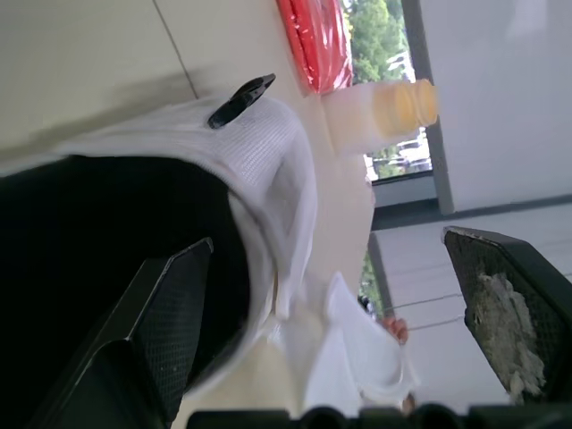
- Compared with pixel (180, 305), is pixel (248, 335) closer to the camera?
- no
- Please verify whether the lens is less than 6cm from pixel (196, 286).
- no
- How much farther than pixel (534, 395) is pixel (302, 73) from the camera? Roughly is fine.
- 32cm
